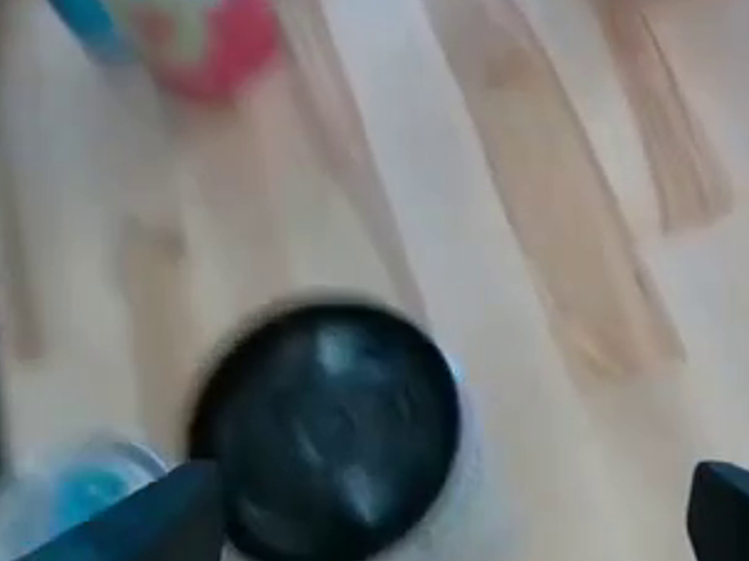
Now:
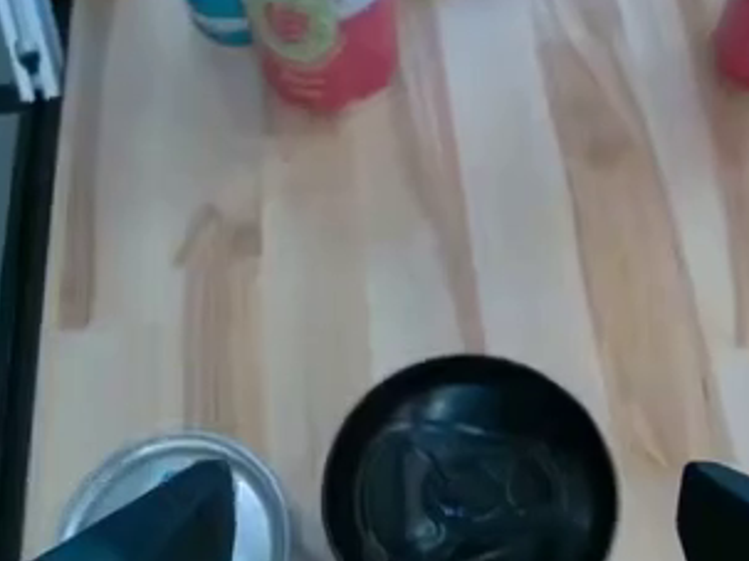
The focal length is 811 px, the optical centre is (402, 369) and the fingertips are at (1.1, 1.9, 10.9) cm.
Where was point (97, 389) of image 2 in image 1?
[66, 419]
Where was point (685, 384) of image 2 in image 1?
[620, 282]
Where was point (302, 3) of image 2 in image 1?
[163, 3]
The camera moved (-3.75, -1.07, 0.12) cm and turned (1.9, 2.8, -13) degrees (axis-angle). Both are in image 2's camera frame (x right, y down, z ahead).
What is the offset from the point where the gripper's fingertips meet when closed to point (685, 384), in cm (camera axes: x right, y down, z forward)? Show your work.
In image 1: (620, 282)
Lens distortion: small
Corrected for the turn = (620, 282) rotated by (-1.9, -2.8, 13) degrees = (589, 356)
Shift in x = 589 − 685 = -96 px
Pixels from centre = 589 − 402 = 187 px
Depth = (focal length × move right − pixels from centre × move ahead) ÷ shift = (811 × (-3.75) − 187 × 0.12) ÷ (-96) = (-3041.25 − 22.44) ÷ (-96) = -3063.69 ÷ (-96) = 31.9 cm
Right of the camera = (x − centre x) × depth ÷ focal length = (685 − 402) × 31.9 ÷ 811 = 11.1 cm
Down from the camera = (y − centre y) × depth ÷ focal length = (384 − 369) × 31.9 ÷ 811 = 0.6 cm
From the fingertips = (right, down, depth) − fingertips = (11.1, 0.6, 31.9) − (1.1, 1.9, 10.9) = (10.0, -1.3, 21.0) cm
Between the fingers? no
